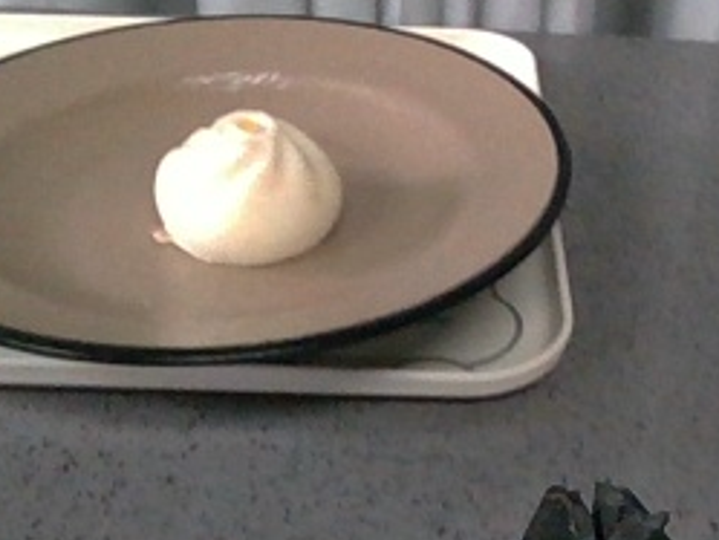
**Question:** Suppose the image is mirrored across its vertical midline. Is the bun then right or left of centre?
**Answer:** right

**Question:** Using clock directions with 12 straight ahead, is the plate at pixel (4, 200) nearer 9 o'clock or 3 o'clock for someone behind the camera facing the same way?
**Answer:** 9 o'clock

